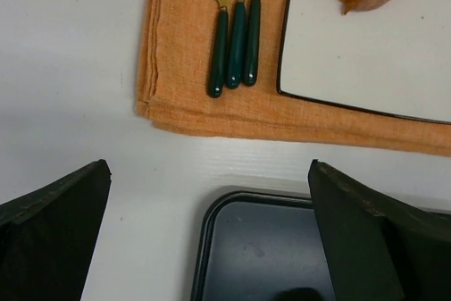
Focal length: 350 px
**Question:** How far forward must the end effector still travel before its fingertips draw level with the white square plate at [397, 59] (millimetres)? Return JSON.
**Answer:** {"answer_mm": 200}

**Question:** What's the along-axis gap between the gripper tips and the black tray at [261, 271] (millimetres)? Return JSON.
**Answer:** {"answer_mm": 37}

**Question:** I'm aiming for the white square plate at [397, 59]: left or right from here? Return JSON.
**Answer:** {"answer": "right"}

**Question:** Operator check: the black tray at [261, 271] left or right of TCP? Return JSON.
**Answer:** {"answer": "right"}

